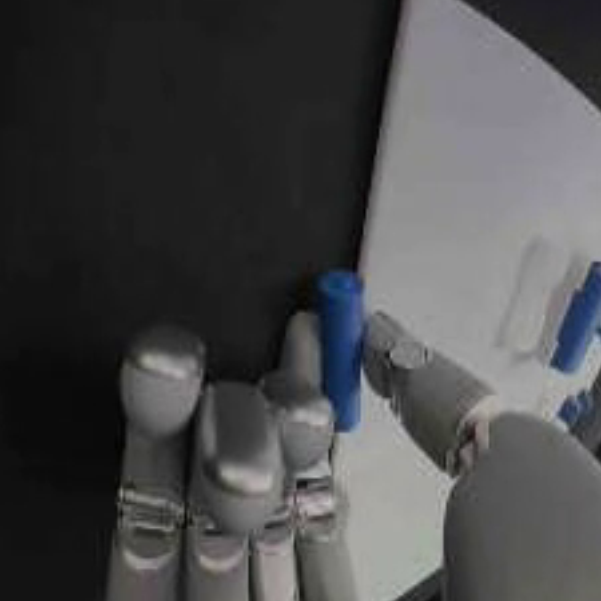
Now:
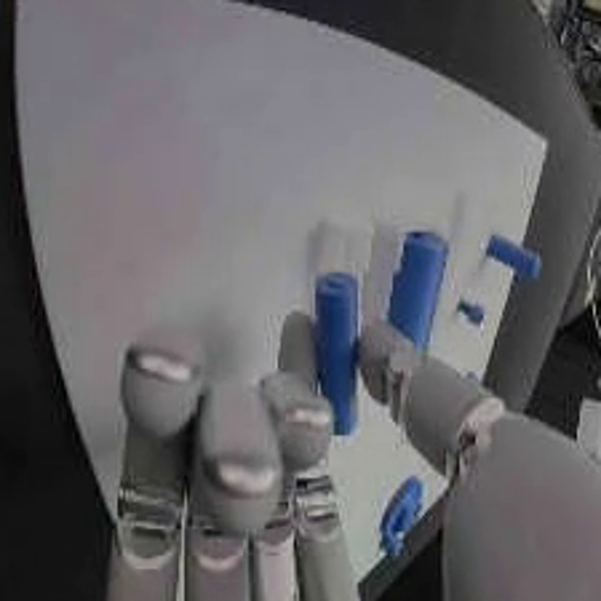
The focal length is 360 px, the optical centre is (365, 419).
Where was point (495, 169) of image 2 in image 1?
out of view
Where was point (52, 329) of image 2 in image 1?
[335, 254]
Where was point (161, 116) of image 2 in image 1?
[462, 108]
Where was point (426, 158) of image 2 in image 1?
[600, 195]
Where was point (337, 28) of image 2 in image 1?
[570, 76]
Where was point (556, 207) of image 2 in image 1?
out of view
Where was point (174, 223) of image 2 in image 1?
[450, 199]
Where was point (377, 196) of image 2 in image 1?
[568, 219]
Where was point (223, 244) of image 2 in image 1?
[473, 228]
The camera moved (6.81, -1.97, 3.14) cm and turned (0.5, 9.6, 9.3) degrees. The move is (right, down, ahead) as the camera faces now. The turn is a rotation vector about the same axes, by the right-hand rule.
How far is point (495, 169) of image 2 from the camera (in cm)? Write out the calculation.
In image 1: out of view, so can't triangulate
Depth ≈ 24.7 cm
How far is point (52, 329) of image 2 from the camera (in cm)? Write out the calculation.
In image 1: (335, 254)
Lens distortion: too large to triangulate
Depth ≈ 9.5 cm
